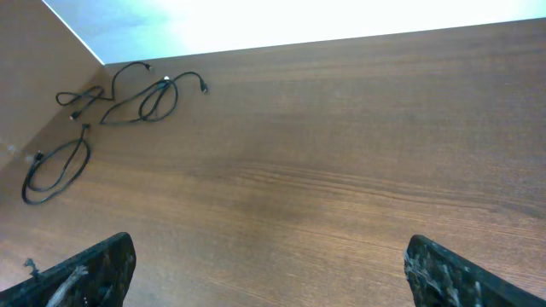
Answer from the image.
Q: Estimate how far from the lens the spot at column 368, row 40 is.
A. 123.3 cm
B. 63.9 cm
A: B
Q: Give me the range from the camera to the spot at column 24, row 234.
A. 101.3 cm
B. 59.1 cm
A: B
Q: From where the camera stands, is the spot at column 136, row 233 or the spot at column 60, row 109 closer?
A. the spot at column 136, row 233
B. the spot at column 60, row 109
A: A
